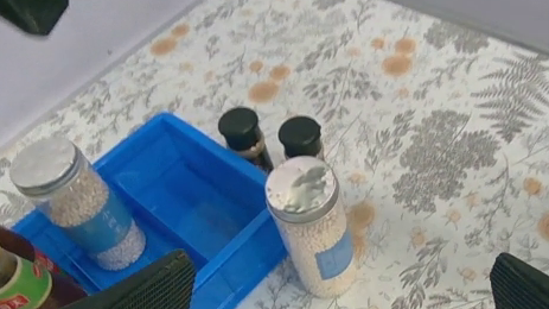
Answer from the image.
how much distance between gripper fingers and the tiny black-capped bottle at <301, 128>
Distance is 0.359 meters.

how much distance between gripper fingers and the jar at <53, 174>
Distance is 0.372 meters.

